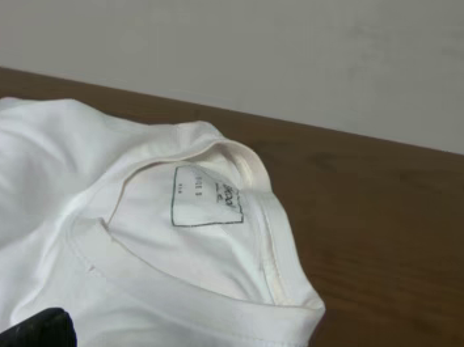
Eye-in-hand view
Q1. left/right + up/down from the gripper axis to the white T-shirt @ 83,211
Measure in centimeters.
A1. 10.8 centimeters to the left; 4.9 centimeters down

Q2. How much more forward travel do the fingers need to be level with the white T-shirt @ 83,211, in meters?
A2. approximately 0.134 meters

